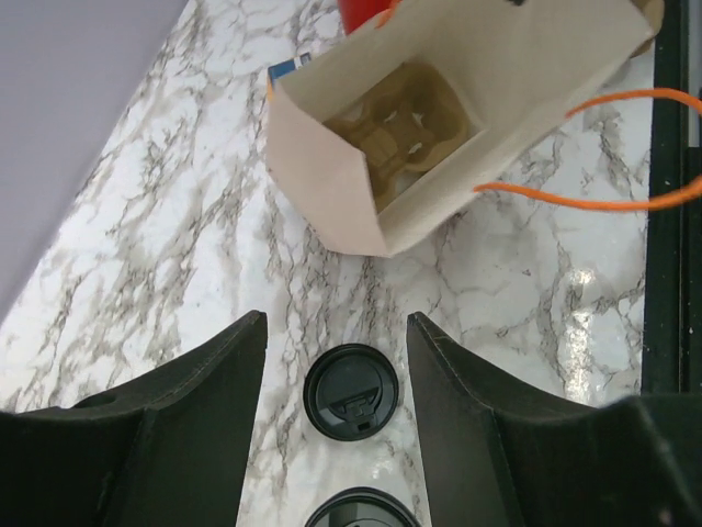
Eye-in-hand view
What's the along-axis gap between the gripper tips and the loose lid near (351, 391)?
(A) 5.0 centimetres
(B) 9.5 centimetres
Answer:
B
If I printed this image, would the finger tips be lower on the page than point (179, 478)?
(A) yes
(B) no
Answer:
B
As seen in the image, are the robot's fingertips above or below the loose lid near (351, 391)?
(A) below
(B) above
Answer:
B
